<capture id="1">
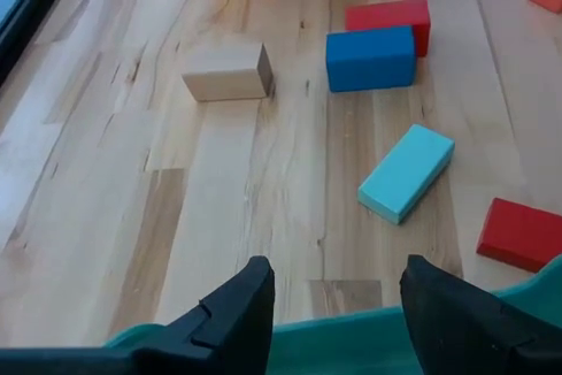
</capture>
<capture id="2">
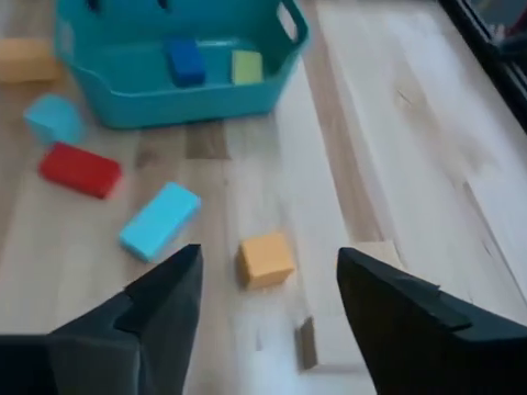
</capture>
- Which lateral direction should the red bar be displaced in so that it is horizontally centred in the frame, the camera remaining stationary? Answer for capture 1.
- left
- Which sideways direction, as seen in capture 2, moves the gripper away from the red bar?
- right
